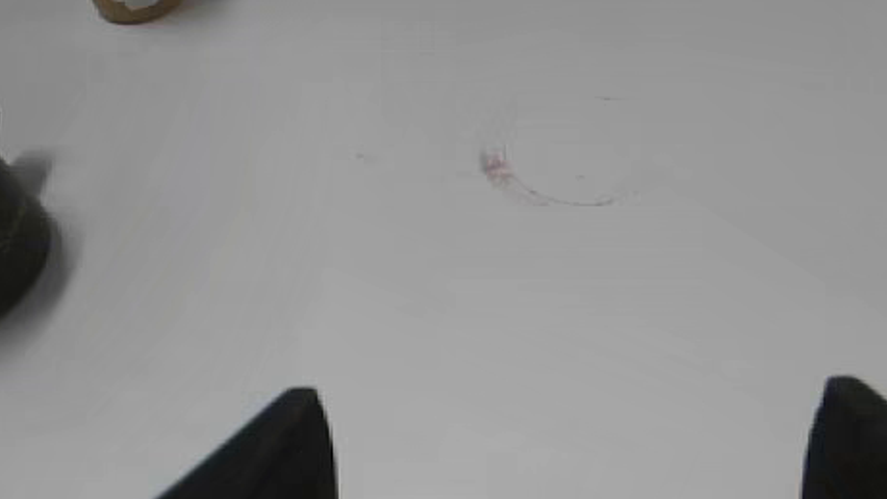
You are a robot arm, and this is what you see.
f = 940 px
Before grasping the black mug, should you move the gripper right? Return a boolean. False
how far till the fingertips are even with the black mug 26.5 centimetres forward.
